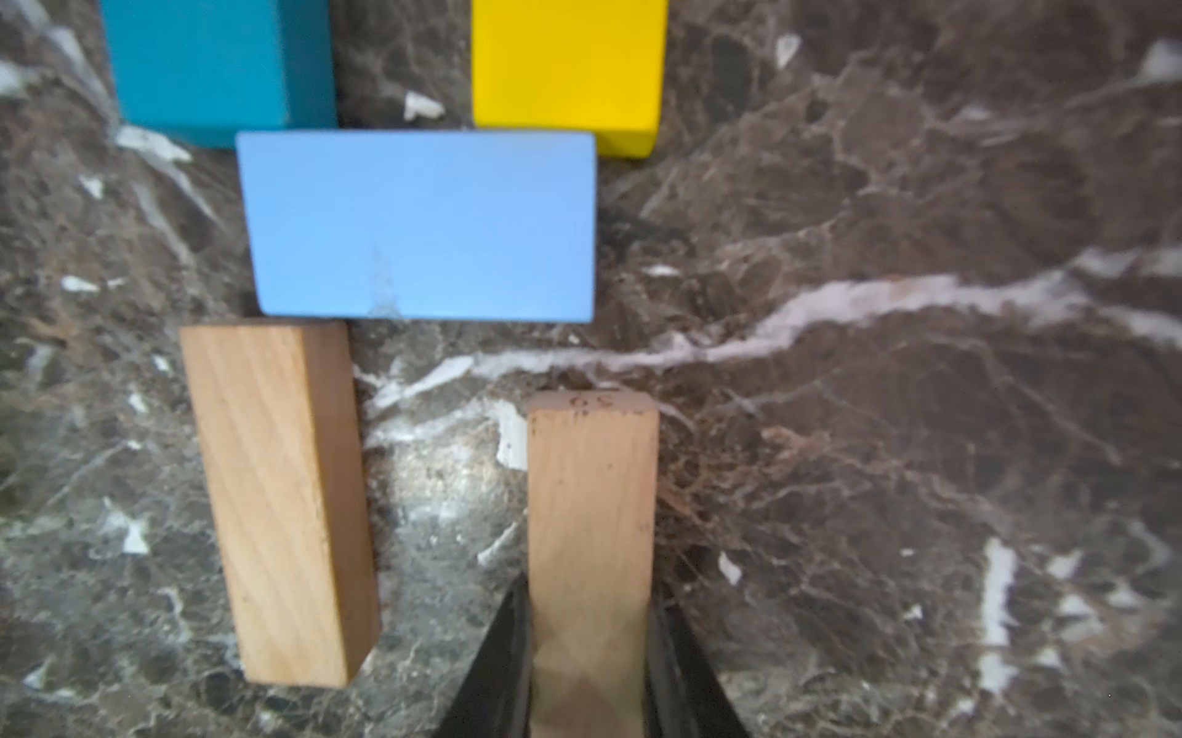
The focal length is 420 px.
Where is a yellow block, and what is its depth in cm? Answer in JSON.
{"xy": [569, 63], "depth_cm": 6.4}
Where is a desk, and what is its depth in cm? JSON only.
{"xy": [896, 448], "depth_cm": 8.9}
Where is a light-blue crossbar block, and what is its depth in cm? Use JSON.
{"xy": [422, 224], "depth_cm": 7.1}
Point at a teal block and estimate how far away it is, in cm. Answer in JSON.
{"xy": [218, 63], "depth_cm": 6.9}
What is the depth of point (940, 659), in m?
0.099
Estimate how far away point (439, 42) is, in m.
0.079
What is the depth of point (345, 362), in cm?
8.9
